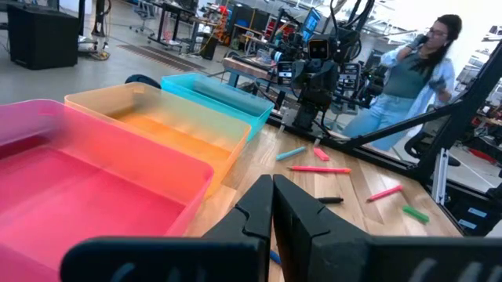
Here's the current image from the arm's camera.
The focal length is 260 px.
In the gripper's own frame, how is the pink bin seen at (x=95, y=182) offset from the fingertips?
left by 21.1 cm, down by 10.2 cm, forward by 18.7 cm
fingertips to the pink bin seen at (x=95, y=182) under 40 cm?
yes
